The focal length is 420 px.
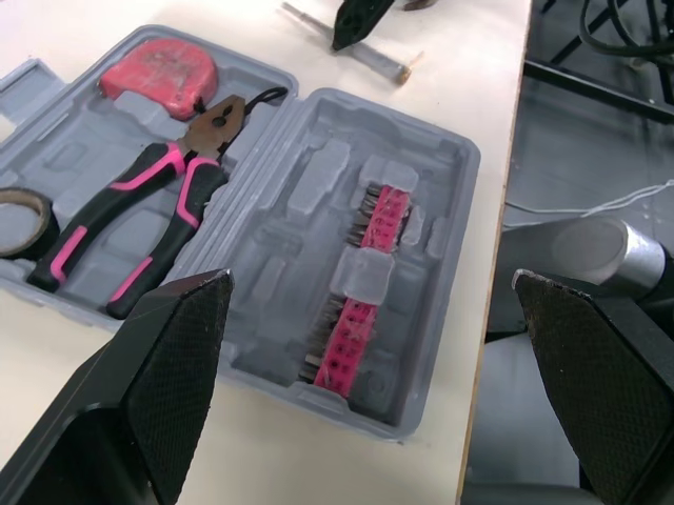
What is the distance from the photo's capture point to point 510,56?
377 millimetres

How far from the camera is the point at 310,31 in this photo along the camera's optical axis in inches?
13.32

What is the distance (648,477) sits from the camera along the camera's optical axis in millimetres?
61

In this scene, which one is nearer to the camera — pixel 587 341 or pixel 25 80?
pixel 587 341

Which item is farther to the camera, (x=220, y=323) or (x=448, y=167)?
(x=448, y=167)

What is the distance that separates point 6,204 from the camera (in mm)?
209

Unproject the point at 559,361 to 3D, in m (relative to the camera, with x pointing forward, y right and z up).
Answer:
(0.083, 0.044, -0.022)

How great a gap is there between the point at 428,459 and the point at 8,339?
198mm

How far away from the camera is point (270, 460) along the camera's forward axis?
0.177 meters

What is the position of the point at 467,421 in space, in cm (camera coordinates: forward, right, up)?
(20.3, 6.2, -8.4)

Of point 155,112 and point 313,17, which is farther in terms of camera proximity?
point 313,17

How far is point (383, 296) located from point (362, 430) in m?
0.066

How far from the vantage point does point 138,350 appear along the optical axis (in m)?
0.062

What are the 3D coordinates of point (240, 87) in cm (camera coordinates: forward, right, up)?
(28.0, -6.8, 11.1)

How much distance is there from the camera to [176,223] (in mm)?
212

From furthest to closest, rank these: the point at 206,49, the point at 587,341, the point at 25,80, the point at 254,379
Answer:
1. the point at 206,49
2. the point at 25,80
3. the point at 254,379
4. the point at 587,341

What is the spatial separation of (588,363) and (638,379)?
0.037 ft

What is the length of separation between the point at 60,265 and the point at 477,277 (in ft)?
0.719

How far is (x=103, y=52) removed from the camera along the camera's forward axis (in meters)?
0.286

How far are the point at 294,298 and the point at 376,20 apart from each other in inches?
9.05

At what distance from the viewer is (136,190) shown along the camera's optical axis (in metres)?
0.217

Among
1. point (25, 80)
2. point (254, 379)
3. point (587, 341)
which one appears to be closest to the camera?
point (587, 341)

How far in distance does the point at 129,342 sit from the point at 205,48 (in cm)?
27.5
